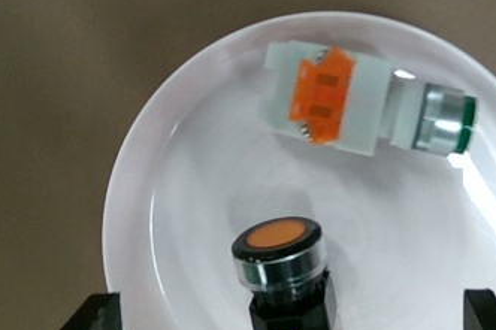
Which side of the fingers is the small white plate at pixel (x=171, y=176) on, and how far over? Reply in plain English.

Seen from the wrist camera, the small white plate at pixel (x=171, y=176) is offset from the fingertips by 2.2 in to the left.

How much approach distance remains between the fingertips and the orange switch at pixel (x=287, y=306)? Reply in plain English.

Counting only the direction the gripper points, the orange switch at pixel (x=287, y=306) is ahead of the jaw tips by 1.8 in.

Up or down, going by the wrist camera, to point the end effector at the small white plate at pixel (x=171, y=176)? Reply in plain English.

To line up on the small white plate at pixel (x=171, y=176), the camera view shows the gripper should go up.

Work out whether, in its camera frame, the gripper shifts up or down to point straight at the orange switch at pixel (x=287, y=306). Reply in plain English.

Aiming the end effector at the orange switch at pixel (x=287, y=306) requires, in the camera image, a move down.

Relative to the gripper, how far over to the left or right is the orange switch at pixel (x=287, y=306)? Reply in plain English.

In the left-right direction, the orange switch at pixel (x=287, y=306) is displaced from the claw by 0.2 in to the left.

